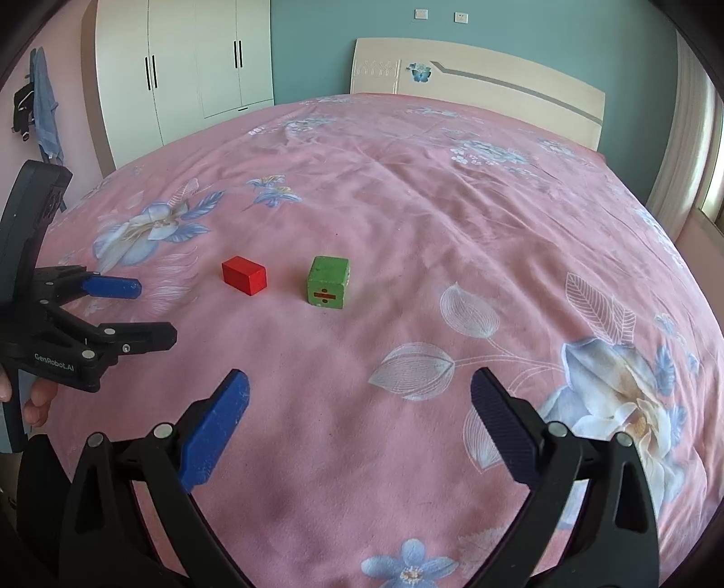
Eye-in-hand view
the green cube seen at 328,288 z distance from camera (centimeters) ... 21.2
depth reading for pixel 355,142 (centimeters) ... 56.6
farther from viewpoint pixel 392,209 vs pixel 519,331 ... pixel 392,209
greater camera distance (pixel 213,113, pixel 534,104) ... pixel 213,113
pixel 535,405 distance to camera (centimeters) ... 14.7
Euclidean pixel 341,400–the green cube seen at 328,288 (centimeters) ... 8.6
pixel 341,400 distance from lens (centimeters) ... 16.4
